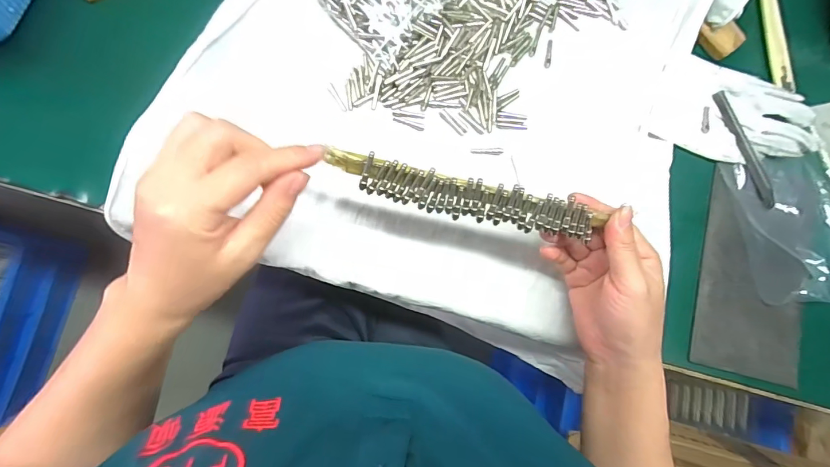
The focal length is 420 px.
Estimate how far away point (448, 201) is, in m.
0.28
